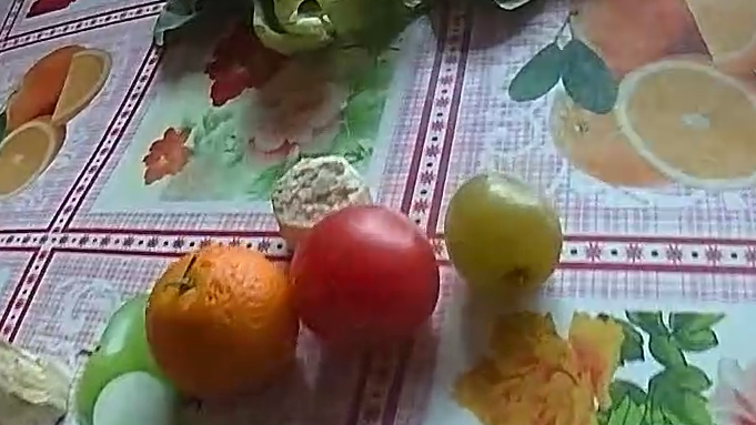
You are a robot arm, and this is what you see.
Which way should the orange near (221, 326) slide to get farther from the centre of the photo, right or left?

left

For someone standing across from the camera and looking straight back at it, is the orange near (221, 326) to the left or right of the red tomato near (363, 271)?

right

